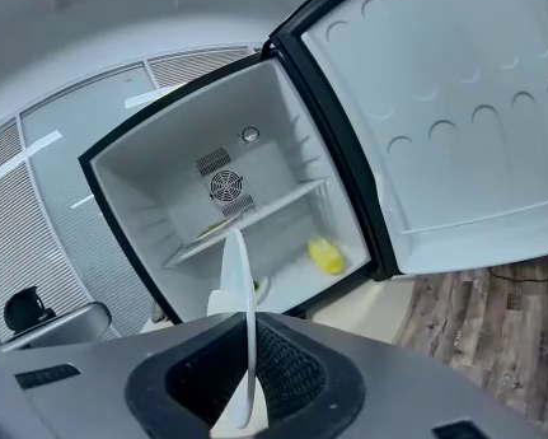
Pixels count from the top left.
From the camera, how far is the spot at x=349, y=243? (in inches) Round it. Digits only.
16

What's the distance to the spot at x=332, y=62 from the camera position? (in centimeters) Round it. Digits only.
22

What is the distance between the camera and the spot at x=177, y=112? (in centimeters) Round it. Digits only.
28

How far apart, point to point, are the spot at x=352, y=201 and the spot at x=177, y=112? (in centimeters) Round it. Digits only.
34

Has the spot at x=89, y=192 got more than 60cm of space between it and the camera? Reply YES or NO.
YES.

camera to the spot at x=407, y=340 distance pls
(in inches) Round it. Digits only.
9

